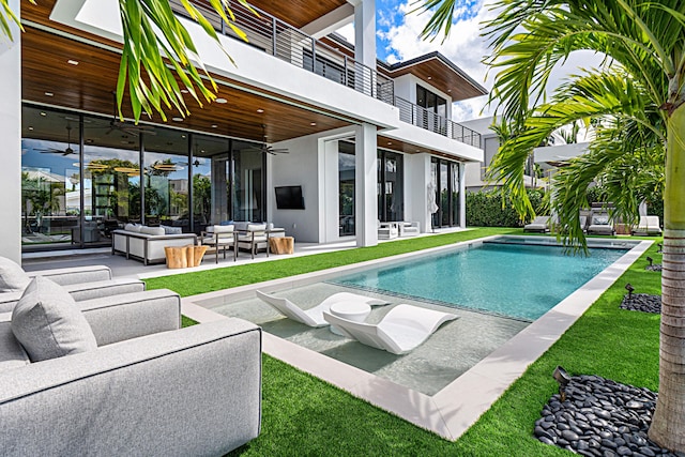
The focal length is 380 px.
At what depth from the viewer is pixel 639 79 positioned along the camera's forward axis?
7.33 feet

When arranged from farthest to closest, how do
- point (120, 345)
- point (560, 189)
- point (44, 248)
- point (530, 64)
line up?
point (44, 248)
point (560, 189)
point (530, 64)
point (120, 345)

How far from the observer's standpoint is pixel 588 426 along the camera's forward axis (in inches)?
84.2

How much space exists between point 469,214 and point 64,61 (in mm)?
20090

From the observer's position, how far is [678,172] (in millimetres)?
1824

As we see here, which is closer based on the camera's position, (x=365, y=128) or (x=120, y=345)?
(x=120, y=345)

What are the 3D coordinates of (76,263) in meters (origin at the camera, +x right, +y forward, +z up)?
(-5.75, 8.23, -0.76)

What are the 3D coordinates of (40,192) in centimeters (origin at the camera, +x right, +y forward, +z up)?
(-774, 975, 93)

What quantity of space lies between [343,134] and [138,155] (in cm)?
609

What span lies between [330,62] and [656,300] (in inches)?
452

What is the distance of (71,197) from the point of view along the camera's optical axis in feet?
32.9

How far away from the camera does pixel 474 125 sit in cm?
2861

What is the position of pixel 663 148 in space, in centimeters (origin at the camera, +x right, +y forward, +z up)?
(328, 390, 82)

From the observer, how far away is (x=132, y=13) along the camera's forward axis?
3.47ft

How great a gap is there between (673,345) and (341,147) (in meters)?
12.9

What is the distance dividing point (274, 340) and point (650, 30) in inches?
133

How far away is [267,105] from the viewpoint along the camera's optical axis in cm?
891

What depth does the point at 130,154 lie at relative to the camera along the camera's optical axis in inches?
435

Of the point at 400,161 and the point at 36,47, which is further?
the point at 400,161

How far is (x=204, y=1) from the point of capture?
10.8m

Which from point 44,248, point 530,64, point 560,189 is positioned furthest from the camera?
point 44,248

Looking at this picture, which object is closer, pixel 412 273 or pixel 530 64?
pixel 530 64

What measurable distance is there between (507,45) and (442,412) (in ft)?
7.74
